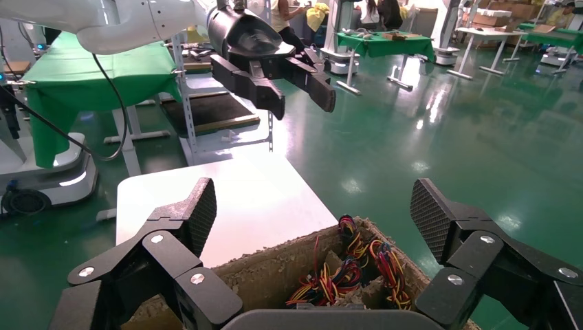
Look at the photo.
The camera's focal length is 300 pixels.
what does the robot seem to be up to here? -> it looks like it's getting ready to pick bundles of colourful wires out of a cardboard box.
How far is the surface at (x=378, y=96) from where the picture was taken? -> around 3.38m
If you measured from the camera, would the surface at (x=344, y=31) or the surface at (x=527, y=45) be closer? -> the surface at (x=344, y=31)
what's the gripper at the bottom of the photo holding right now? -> it isn't holding anything, its jaws are open and empty.
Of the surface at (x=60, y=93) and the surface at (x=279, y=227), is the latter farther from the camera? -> no
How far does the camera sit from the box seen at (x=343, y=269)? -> around 0.42m
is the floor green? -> yes, the floor is a shiny green.
